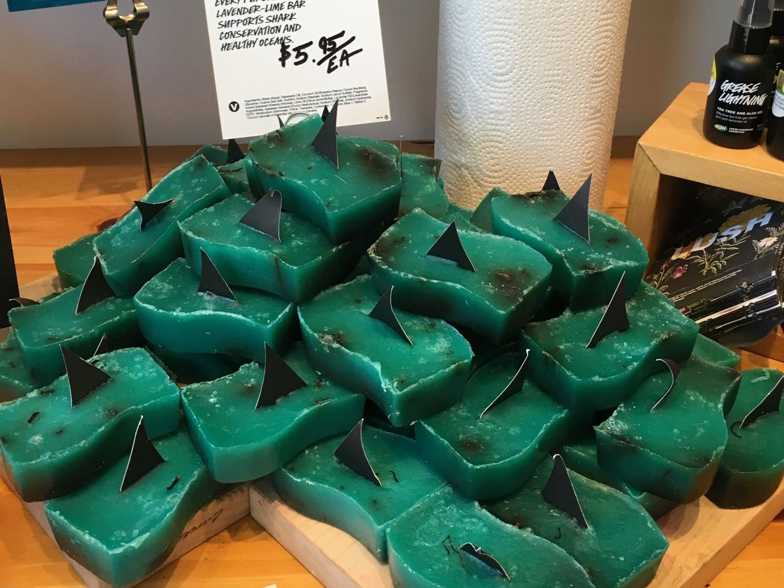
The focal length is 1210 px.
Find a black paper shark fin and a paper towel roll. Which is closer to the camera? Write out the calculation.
Black paper shark fin: at (139, 458), depth ≈ 60.4 cm
Paper towel roll: at (533, 14), depth ≈ 74.3 cm
Depths: 60.4 < 74.3
Closer: black paper shark fin
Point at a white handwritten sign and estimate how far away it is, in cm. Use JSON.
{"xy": [293, 16], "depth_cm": 74.9}
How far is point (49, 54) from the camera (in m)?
0.938
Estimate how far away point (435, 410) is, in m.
0.610
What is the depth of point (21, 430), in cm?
61.1
